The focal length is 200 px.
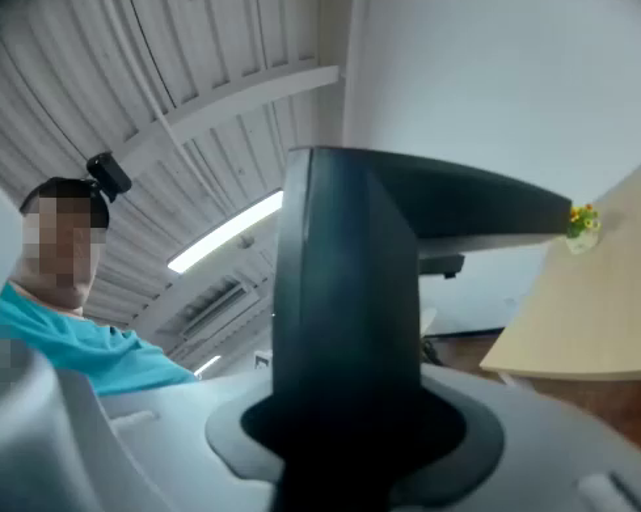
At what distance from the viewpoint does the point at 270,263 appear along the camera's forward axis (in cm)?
349.3

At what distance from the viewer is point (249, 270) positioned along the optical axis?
10.551 feet

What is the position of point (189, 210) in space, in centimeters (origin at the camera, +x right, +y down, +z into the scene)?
(-124.2, -43.7, 173.8)

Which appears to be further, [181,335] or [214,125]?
[181,335]

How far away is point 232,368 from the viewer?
4.033m

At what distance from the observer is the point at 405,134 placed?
123.0 centimetres

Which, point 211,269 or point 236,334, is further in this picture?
point 236,334

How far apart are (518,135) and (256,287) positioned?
13.240ft

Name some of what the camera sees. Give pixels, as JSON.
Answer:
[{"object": "telephone", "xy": [341, 331]}]

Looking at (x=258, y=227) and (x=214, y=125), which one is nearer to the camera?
(x=214, y=125)

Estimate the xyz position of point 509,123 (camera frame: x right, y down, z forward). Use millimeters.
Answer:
(877, -678, 602)

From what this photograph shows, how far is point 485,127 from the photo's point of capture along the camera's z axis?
0.726m

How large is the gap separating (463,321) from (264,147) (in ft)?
8.979

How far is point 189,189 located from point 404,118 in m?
1.794

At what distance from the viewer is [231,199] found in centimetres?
196.2

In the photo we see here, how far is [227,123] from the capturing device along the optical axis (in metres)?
1.359

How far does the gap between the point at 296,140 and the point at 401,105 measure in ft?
3.603

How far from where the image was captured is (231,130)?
4.672ft
